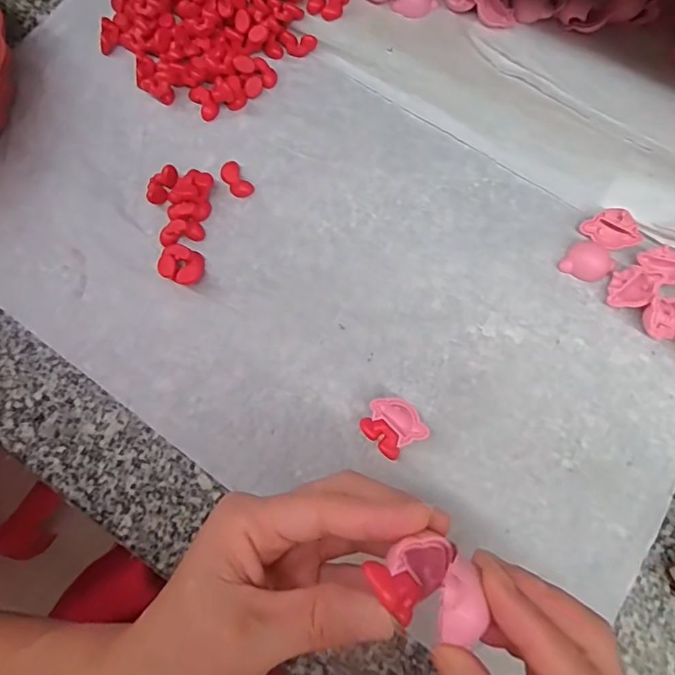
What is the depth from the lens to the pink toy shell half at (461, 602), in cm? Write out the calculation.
Edge pixels: (465, 556), (459, 647)
True size parallel to the image plane ~ 3.3 cm
Size in pixels = sqrt((465 - 459)**2 + (647 - 556)**2) = 91 px
Focal length ~ 490 px
Depth = focal length * true size / size in pixels = 490 * 3.3 / 91 = 17.8 cm
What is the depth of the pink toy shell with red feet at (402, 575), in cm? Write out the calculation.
Edge pixels: (377, 598), (455, 550)
True size parallel to the image plane ~ 3.6 cm
Size in pixels = sqrt((455 - 377)**2 + (598 - 550)**2) = 92 px
Depth = focal length * true size / size in pixels = 490 * 3.6 / 92 = 19.2 cm
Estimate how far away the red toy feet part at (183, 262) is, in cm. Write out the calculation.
Edge pixels: (160, 254), (204, 274)
True size parallel to the image plane ~ 3.4 cm
Size in pixels = sqrt((204 - 160)**2 + (274 - 254)**2) = 48 px
Depth = focal length * true size / size in pixels = 490 * 3.4 / 48 = 34.7 cm
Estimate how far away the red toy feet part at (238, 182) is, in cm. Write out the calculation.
Edge pixels: (224, 163), (247, 196)
True size parallel to the image plane ~ 3.1 cm
Size in pixels = sqrt((247 - 224)**2 + (196 - 163)**2) = 40 px
Depth = focal length * true size / size in pixels = 490 * 3.1 / 40 = 38.0 cm
